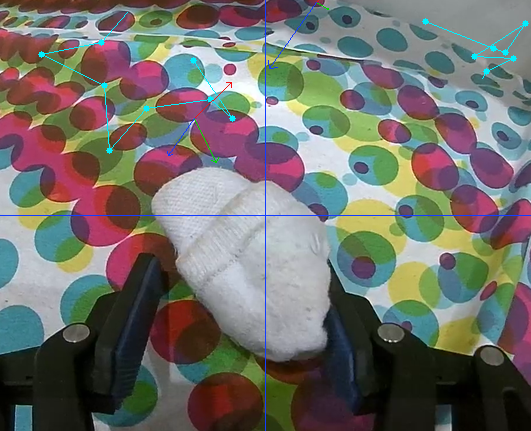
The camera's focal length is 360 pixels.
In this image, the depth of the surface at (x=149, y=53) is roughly 18.2 cm.
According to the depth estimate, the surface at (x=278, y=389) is 11.0 cm from the camera.
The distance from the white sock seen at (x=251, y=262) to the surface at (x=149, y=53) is 14.6 cm.
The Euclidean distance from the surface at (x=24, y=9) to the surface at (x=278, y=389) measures 35.3 cm.
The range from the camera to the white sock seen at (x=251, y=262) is 10.0 cm.
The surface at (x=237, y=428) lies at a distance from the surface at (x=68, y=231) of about 10.0 cm.
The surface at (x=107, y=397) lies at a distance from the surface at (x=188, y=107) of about 14.6 cm.
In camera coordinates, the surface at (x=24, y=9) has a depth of 23.5 cm.
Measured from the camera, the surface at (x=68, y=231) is 13.2 cm away.
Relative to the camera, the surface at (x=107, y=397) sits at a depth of 6.3 cm.
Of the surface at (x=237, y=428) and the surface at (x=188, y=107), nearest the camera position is the surface at (x=237, y=428).
